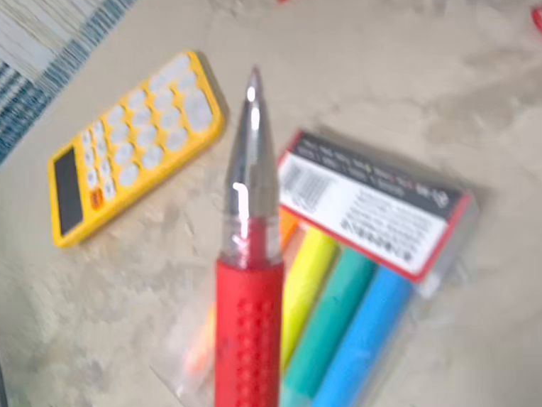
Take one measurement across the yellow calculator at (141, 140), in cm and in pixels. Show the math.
True size ~ 13.8 cm
Opposite edges: (52, 209), (210, 87)
Size in the image = sqrt((210 - 52)**2 + (209 - 87)**2) = 200 px
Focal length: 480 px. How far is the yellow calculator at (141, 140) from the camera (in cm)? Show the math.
Depth = focal length * true size / size in the image = 480 * 13.8 / 200 = 33.1 cm
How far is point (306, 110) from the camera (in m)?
0.268
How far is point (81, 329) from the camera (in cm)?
30.2
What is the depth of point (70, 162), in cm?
35.1
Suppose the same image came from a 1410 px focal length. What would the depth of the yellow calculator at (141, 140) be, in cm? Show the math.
Depth = focal length * true size / size in the image = 1410 * 13.8 / 200 = 97.3 cm
